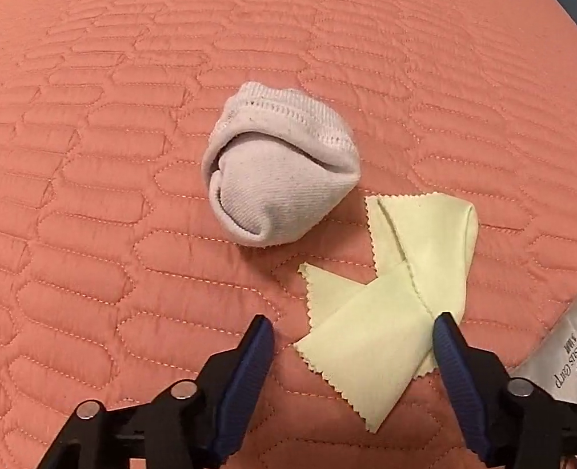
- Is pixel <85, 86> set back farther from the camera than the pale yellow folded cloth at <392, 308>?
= Yes
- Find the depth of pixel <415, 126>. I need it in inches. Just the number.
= 7.0
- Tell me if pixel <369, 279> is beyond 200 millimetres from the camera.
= No
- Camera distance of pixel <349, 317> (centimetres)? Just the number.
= 12.9
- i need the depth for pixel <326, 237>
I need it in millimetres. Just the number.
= 147
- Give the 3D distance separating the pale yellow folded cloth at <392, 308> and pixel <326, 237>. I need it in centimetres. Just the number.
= 4.0
